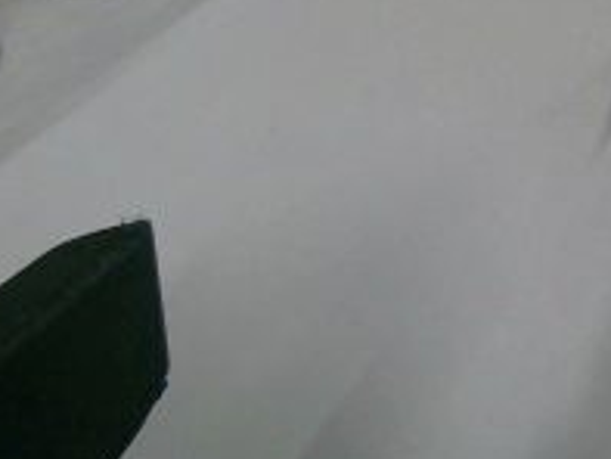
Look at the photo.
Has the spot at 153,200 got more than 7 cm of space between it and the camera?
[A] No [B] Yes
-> [B] Yes
